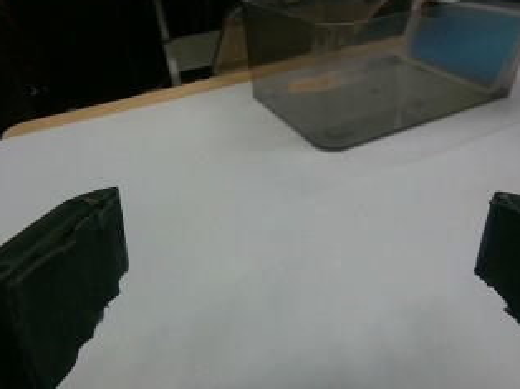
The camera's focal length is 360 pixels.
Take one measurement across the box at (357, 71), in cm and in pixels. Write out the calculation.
True size ~ 25.1 cm
Edges: (252, 71), (515, 71)
Apparent size = 515 - 252 = 263 px
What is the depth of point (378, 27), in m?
0.25
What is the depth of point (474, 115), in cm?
33.0
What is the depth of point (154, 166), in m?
0.30
